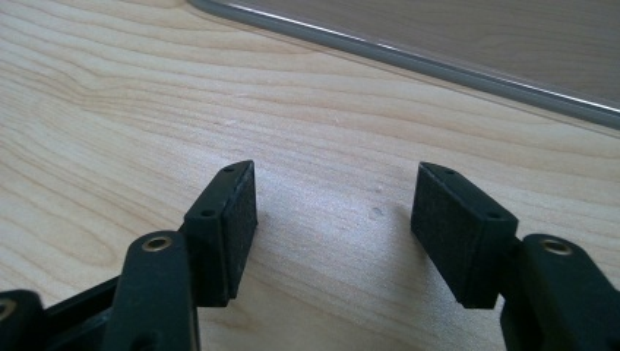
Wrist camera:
Prompt: At what distance from the camera does the point at <372, 296> appear? Answer in millimeters. No need to be exact. Answer in JSON.
Response: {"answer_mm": 95}

Prompt: What is the distance between the point at <397, 304> and the point at <490, 326>, measured point to point? Answer in millimeters. No need to be exact. Answer in JSON.
Response: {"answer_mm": 27}

Prompt: Can you tell me which is farther away, the point at <397, 304> or the point at <262, 62>? Answer in JSON.
Response: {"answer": "point at <262, 62>"}

Prompt: camera distance: the point at <490, 326> less than the point at <323, 19>? Answer in JSON.
Response: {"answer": true}

